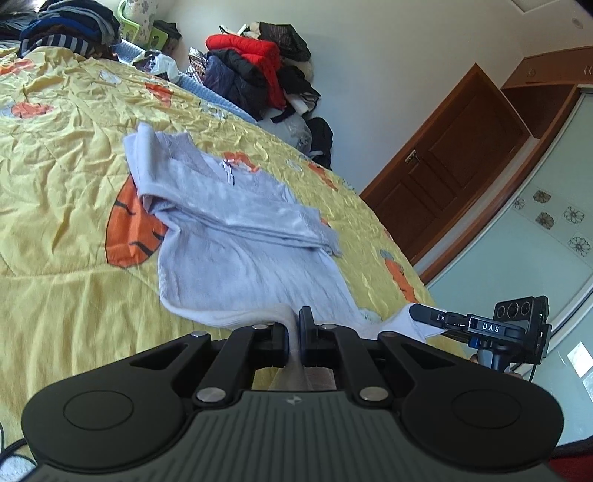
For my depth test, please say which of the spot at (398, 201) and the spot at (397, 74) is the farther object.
The spot at (398, 201)
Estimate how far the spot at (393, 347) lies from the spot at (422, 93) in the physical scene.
~247.8 centimetres
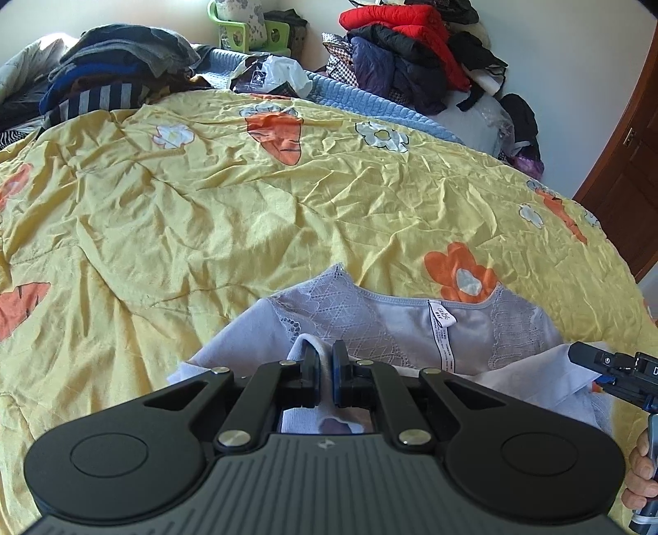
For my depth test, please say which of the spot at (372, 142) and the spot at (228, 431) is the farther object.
The spot at (372, 142)
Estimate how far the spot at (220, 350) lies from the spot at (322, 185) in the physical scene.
~22.0 centimetres
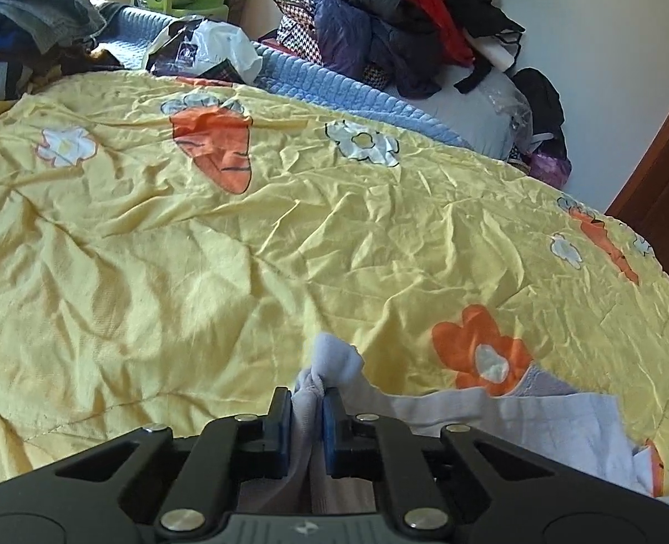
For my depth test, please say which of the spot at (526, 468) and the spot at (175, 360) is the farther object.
The spot at (175, 360)
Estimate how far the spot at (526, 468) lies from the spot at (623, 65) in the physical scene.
~209.7 centimetres
